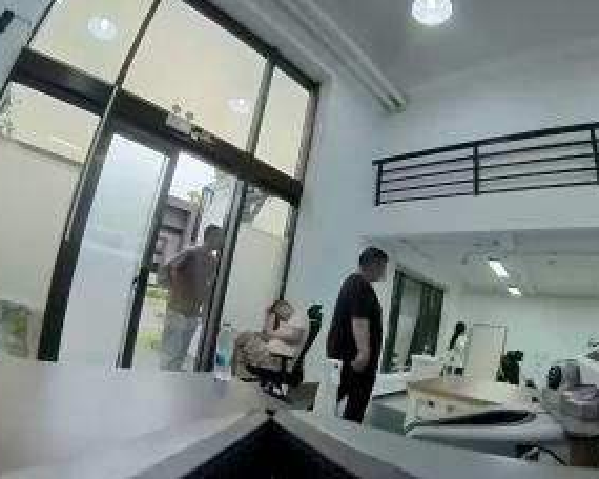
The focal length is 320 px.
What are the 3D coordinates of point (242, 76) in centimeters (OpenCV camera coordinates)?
(-67.1, -202.2, 367.1)

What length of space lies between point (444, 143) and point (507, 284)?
3409 mm

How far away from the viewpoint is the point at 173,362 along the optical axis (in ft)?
9.86

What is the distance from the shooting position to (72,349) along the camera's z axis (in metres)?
2.23

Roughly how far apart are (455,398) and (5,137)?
3.69 m

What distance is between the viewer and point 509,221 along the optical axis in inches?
136.53

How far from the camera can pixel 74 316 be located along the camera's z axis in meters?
2.27

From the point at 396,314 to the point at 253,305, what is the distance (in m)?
3.25

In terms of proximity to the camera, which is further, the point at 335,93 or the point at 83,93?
the point at 335,93

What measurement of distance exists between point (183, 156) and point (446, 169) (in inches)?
136.52

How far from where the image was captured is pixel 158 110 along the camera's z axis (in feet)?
9.21

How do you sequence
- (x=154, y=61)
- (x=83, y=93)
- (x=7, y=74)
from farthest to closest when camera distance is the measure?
(x=154, y=61) > (x=83, y=93) > (x=7, y=74)

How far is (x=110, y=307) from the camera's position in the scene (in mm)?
2506

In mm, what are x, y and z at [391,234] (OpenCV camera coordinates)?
(1320, -81, 4492)

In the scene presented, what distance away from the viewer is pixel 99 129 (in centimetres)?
242.4

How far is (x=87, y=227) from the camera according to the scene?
2.39 m

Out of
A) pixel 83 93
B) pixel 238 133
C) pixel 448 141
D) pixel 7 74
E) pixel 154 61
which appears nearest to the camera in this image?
pixel 7 74

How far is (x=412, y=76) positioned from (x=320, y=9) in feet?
7.03

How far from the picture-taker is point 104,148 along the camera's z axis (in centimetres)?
247.9

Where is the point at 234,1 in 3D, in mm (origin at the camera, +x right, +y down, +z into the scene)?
(-718, -2860, 3270)

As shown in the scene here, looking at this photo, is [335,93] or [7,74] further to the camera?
[335,93]

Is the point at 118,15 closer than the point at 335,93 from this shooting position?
Yes

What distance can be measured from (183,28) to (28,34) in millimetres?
1669
